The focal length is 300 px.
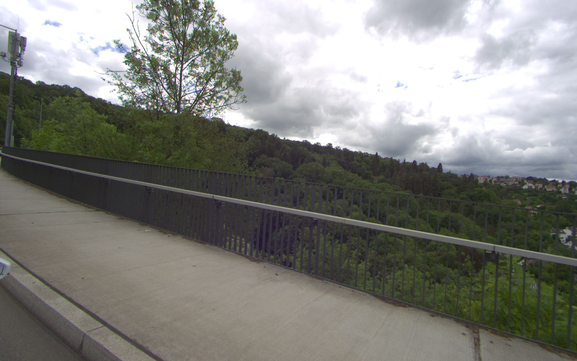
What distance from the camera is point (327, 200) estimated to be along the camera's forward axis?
13.9ft

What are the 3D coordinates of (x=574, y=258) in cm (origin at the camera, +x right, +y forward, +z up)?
(277, 289, -65)

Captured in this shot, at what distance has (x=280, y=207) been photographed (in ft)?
15.7

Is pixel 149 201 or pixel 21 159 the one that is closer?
pixel 149 201

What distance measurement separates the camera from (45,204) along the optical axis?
25.2ft

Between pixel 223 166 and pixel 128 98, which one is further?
pixel 223 166

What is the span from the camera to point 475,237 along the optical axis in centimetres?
324

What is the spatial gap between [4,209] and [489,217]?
912 centimetres

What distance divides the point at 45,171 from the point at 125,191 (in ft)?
19.5

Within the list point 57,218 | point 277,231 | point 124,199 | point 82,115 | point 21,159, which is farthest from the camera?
point 82,115

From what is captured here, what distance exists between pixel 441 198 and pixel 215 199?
346 centimetres

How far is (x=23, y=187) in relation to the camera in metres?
10.6

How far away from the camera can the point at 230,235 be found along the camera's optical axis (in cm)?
1433

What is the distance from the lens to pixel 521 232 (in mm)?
3025

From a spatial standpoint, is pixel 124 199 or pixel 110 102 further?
pixel 110 102

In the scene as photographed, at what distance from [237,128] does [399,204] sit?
357 inches

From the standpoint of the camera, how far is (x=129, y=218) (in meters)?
6.95

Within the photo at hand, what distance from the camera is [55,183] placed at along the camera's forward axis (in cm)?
971

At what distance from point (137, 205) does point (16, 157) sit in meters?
11.5

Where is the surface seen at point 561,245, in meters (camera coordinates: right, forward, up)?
(2.71, 2.96, -0.54)

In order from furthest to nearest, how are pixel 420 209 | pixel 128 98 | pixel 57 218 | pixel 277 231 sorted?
1. pixel 128 98
2. pixel 57 218
3. pixel 277 231
4. pixel 420 209

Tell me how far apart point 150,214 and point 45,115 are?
64.6m

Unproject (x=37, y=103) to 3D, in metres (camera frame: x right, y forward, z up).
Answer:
(-45.51, 53.41, 14.80)
